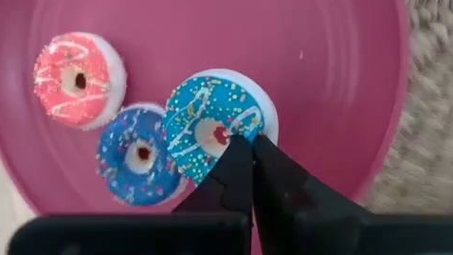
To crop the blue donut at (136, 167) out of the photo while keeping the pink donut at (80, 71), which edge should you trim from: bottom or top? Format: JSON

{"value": "bottom"}

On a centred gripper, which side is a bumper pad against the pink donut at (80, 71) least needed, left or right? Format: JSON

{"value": "right"}

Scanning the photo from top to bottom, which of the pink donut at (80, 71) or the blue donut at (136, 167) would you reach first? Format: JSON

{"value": "the pink donut"}

